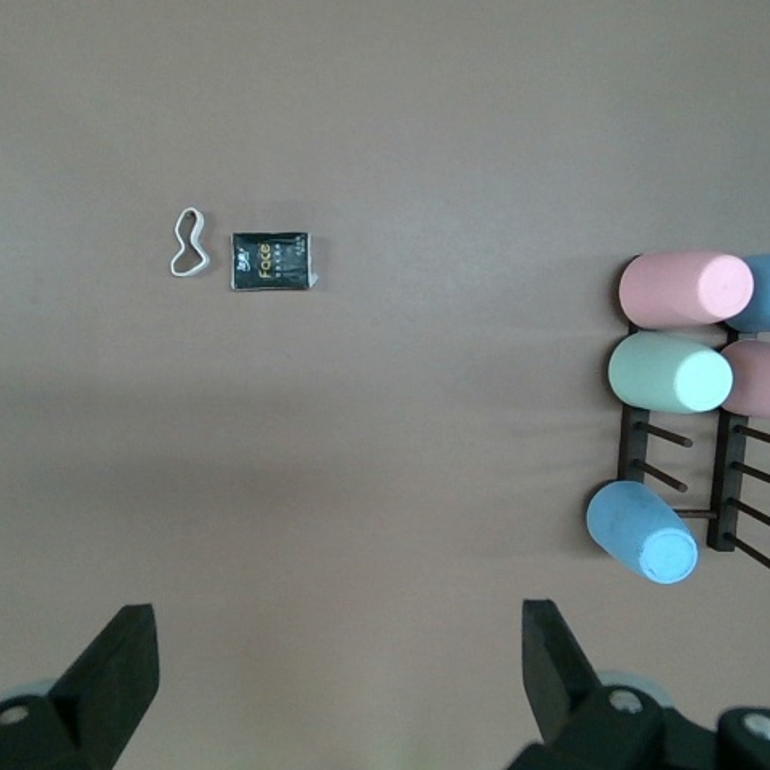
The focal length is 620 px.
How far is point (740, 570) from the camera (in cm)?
67.1
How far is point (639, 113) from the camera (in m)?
0.613
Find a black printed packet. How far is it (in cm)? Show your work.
Location: (268, 260)
Edges: (233, 261), (310, 261)
Span in the image = 310 - 233 = 77 px
Physical span: about 7.3 cm
Distance = focal length * physical span / span in the image = 620 * 7.3 / 77 = 58.8 cm
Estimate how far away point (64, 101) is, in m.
0.596
